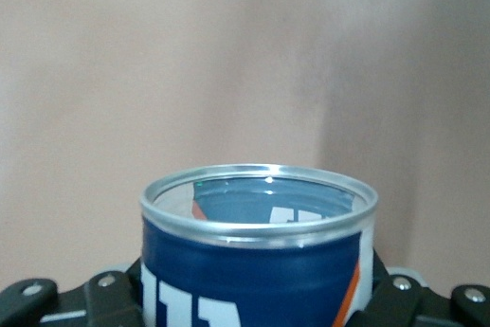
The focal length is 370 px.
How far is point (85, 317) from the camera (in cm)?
9.5
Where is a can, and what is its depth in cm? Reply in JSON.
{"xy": [258, 249], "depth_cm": 8.8}
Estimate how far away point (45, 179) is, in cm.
36.6
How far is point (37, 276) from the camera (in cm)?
35.2
